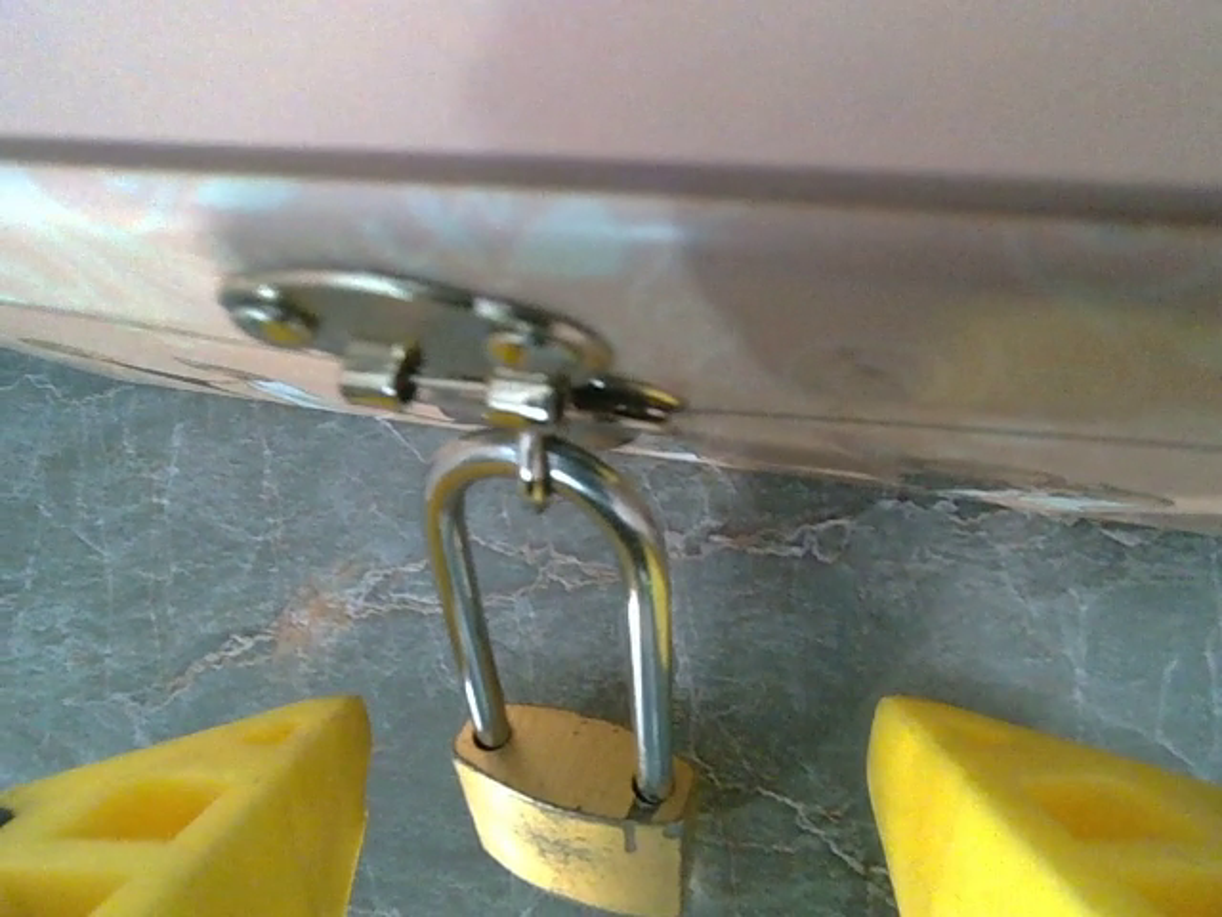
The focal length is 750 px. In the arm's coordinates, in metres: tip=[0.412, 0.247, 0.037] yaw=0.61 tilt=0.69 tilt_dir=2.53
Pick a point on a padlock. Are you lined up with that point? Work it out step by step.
Padlock: pixel (569, 820)
Spot straight below the gripper: (623, 732)
Error right in the picture ~ -0.005 m
Error up in the picture ~ -0.009 m
Picture right, in the arm's axes = (cos(yaw), sin(yaw)) = (cos(0.61), sin(0.61)) = (0.820, 0.573)
Picture up, in the arm's axes = (-sin(yaw), cos(yaw)) = (-0.573, 0.820)
Move = error right * picture right + error up * picture up = -0.005 * (0.820, 0.573) + (-0.009) * (-0.573, 0.820) = (0.001, -0.010) m
New position = tip + move = (0.412, 0.247) + (0.001, -0.010) = (0.413, 0.237) m
Length of the move = sqrt(0.001**2 + (-0.010)**2) = 0.010 m
Lined up (within 0.02 m)? 0.010 < 0.02, so yes
